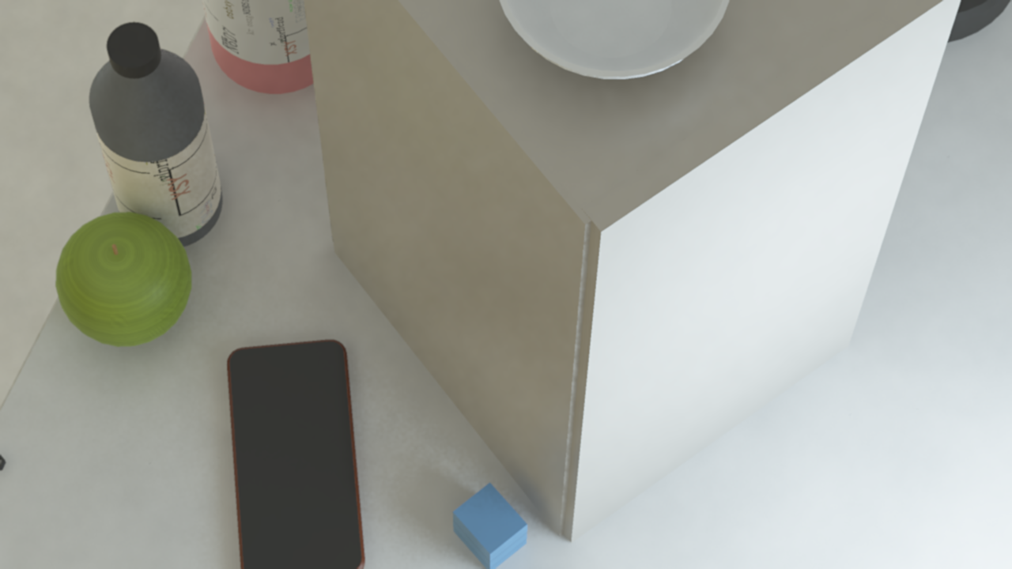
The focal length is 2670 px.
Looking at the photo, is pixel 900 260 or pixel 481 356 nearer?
pixel 481 356

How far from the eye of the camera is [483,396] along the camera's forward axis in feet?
5.183

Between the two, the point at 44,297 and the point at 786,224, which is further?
the point at 44,297

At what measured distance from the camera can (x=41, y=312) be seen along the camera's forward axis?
233.8cm

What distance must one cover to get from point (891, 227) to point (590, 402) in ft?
1.212

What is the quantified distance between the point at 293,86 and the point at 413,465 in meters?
0.272

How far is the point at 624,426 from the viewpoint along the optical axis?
1.493 meters

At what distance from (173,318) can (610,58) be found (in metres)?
0.479

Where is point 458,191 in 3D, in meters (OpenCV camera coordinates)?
(-0.025, -0.048, 1.370)

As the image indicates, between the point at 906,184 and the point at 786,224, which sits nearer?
the point at 786,224

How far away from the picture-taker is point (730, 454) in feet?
5.397

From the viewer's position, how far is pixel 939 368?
65.73 inches

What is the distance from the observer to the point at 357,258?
165.2 cm

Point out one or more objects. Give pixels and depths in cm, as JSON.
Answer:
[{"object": "bottle", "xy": [156, 134], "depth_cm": 156.4}]

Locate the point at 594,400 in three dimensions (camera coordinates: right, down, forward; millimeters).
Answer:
(47, 61, 1417)

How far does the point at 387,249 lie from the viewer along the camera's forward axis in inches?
61.88

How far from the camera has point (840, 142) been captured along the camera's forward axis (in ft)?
4.394

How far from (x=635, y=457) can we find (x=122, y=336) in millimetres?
323
